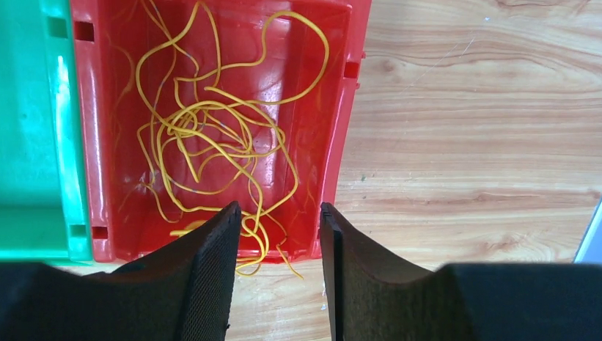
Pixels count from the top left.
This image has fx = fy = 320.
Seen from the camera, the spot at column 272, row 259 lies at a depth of 21 cm.
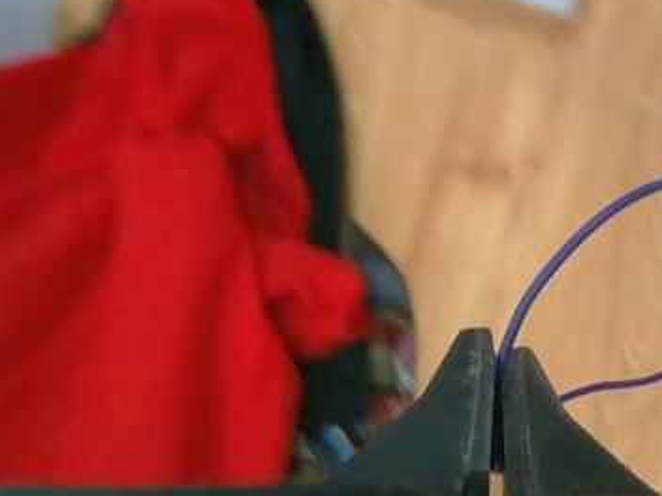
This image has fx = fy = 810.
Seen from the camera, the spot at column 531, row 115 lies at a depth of 40 cm.
